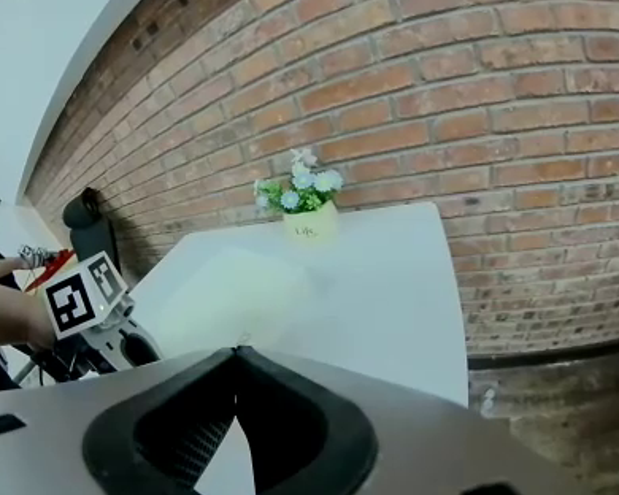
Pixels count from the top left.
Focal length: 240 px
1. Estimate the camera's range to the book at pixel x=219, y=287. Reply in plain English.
52.6 centimeters from the camera.
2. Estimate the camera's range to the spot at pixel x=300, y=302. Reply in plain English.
43.1 centimeters from the camera.
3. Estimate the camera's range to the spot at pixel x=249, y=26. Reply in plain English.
38.1 centimeters from the camera.
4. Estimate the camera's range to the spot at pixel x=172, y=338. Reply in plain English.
42.8 centimeters from the camera.
